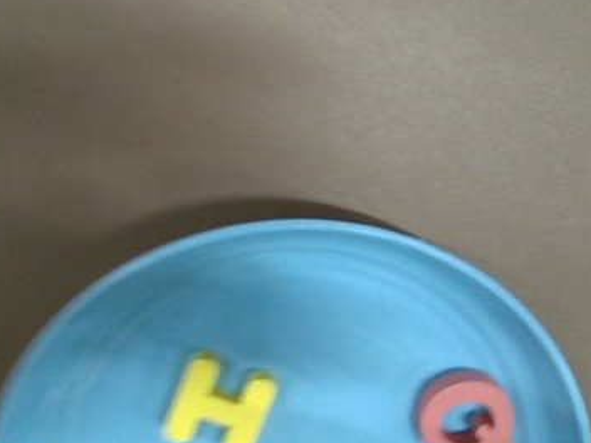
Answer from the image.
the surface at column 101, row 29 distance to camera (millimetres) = 193
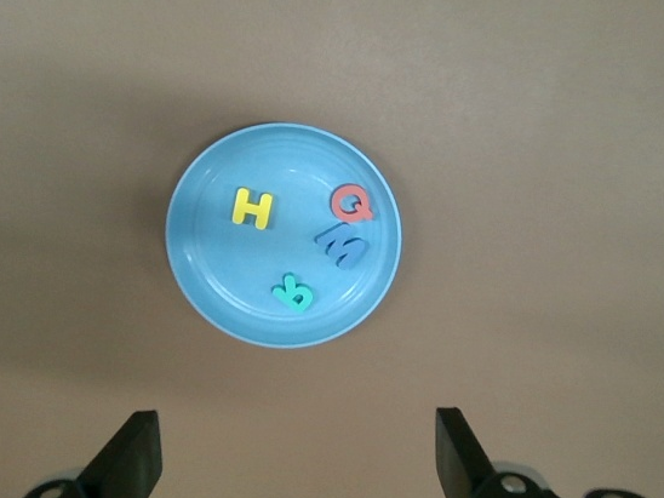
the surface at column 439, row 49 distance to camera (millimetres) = 371
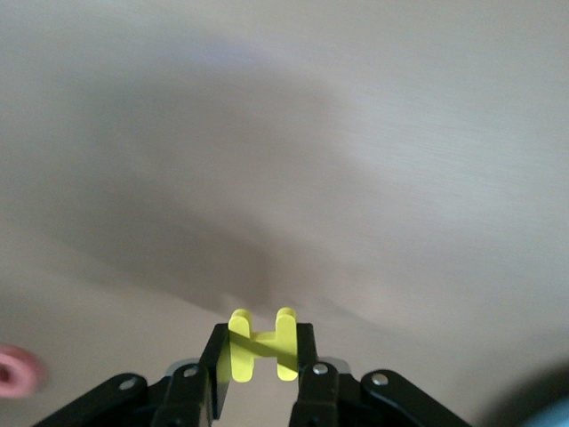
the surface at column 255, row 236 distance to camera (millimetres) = 184
